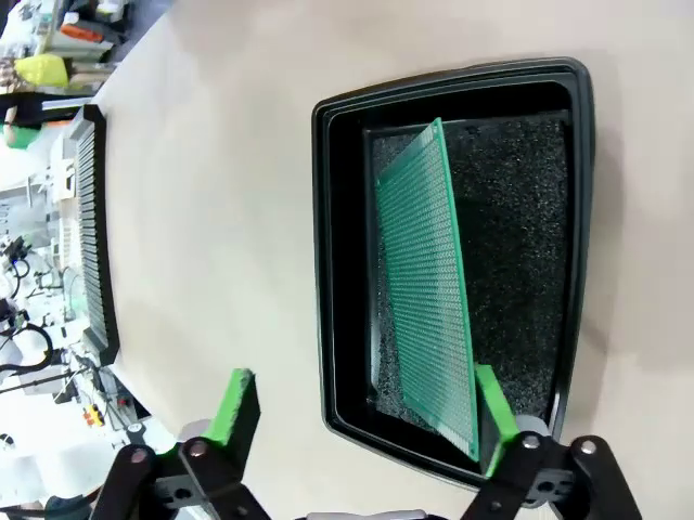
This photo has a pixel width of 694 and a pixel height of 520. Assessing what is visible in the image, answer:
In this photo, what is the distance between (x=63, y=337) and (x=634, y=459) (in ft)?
6.857

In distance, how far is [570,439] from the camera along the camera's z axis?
0.155 m

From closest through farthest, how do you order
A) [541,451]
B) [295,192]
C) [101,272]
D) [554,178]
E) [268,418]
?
[541,451] → [554,178] → [295,192] → [268,418] → [101,272]

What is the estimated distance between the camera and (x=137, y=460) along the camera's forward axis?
96 millimetres

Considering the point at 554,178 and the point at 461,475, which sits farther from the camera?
the point at 461,475

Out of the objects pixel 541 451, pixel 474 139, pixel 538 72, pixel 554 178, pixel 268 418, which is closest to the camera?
pixel 541 451

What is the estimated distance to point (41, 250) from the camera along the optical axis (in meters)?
2.303

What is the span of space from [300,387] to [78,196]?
740 millimetres

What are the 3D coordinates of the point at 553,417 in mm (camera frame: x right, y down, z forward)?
(87, 63, 142)

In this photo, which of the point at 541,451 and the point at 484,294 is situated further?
the point at 484,294

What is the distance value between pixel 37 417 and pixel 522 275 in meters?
4.954

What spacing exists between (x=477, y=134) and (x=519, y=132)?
2.0 cm

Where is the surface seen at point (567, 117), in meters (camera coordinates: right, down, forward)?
(0.087, -0.060, 0.130)

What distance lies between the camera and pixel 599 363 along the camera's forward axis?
14.5 cm

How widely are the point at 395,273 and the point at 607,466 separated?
5.40 inches

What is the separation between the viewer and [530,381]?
0.517 ft

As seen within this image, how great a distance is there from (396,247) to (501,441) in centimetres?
11.3

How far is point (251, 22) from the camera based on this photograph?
26.8 centimetres

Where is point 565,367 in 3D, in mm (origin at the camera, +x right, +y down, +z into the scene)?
(87, 40, 137)

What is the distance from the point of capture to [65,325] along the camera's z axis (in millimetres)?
1590

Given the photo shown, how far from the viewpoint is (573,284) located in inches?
5.14

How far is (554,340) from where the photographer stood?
0.148m
